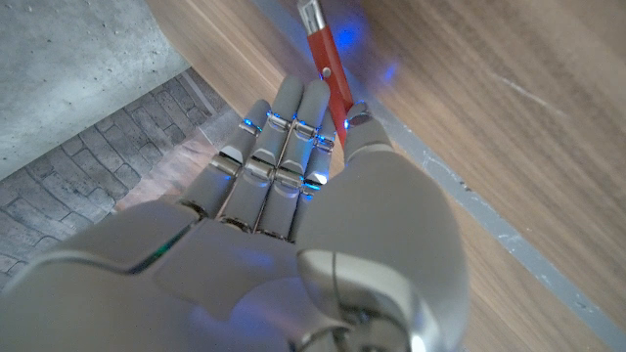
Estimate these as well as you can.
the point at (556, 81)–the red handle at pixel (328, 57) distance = 9.9 centimetres.
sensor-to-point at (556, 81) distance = 8.3 centimetres.
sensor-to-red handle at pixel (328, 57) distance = 12.6 centimetres.
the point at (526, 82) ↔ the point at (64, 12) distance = 49.0 centimetres.
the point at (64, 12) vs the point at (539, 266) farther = The point at (64, 12).
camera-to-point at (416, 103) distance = 13.0 centimetres.
